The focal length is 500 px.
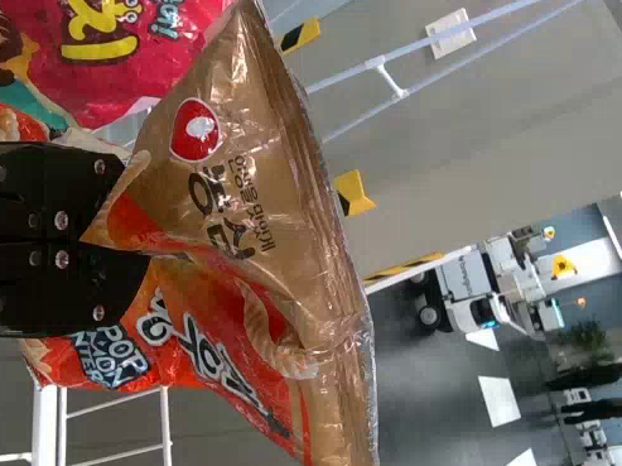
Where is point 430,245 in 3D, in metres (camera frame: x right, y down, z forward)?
(0.450, 0.047, 1.865)

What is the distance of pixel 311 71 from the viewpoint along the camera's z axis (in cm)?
162.5

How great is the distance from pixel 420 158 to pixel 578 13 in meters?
0.520

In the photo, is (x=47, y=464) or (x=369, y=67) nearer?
(x=47, y=464)

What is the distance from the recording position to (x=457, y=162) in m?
1.291

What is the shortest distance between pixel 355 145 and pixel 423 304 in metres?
2.969

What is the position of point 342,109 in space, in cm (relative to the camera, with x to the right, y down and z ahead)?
(9.6, -37.6, 151.1)

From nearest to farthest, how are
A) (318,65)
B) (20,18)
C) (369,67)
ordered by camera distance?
(20,18)
(369,67)
(318,65)

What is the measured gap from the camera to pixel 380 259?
193.3 cm

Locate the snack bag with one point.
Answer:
(271, 241)

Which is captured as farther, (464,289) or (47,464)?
(464,289)

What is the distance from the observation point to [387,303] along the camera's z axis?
3.674m

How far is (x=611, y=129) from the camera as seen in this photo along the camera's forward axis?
126.2 cm

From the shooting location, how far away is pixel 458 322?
4.039 m

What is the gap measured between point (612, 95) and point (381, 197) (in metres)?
0.608

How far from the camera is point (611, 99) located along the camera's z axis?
44.89 inches

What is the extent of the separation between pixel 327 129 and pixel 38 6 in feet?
4.248

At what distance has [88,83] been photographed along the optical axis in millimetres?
258
